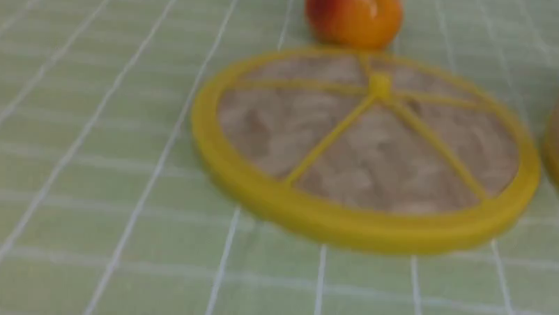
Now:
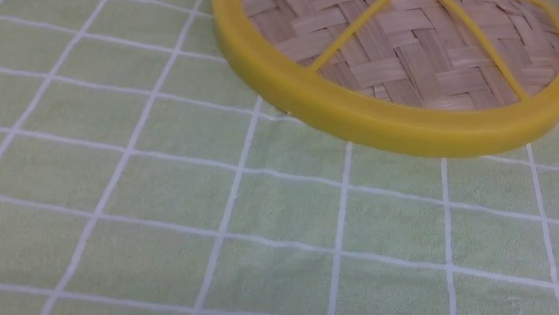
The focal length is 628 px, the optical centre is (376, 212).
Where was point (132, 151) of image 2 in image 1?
[116, 263]
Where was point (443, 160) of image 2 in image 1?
[413, 258]
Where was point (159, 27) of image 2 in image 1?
[144, 148]
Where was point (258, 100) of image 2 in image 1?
[236, 210]
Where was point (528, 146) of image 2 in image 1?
[493, 242]
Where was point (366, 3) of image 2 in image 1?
[335, 122]
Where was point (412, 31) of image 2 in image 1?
[378, 145]
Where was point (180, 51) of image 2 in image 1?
[161, 169]
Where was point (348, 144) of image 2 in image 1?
[323, 247]
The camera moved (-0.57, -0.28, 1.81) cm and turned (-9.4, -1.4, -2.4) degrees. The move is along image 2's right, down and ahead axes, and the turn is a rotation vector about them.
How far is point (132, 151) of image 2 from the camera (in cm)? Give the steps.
Same point in image 1: (116, 263)
Lens distortion: small
Corrected for the turn = (116, 263) rotated by (9.4, 1.4, 2.4) degrees = (134, 149)
Shift in x = 134 - 132 = 2 px, too small to triangulate
Estimated depth ~ 27.6 cm
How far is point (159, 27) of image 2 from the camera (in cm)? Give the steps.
Same point in image 1: (144, 148)
Lens distortion: small
Corrected for the turn = (144, 148) rotated by (9.4, 1.4, 2.4) degrees = (159, 32)
Shift in y = 32 - 27 = 5 px, too small to triangulate
Estimated depth ~ 33.9 cm
